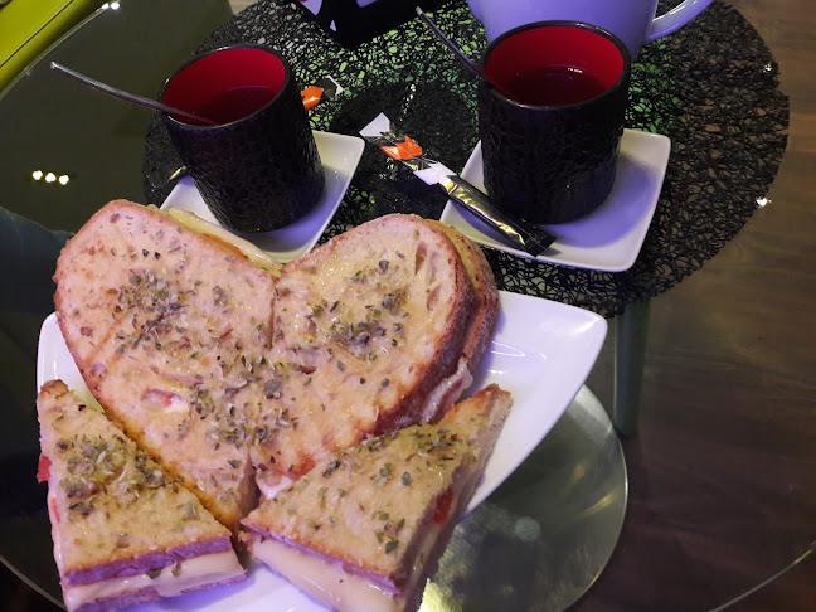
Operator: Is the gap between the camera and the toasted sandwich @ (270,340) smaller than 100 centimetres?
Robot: Yes.
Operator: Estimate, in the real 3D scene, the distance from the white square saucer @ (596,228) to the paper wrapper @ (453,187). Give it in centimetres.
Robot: Straight line: 7.4 centimetres.
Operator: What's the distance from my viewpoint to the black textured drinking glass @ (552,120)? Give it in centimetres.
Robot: About 45.2 centimetres.
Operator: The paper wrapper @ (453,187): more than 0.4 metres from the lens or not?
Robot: Yes.
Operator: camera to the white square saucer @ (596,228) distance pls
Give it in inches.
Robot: About 19.6 inches from the camera.
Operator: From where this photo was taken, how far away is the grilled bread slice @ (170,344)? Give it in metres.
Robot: 0.483 metres.
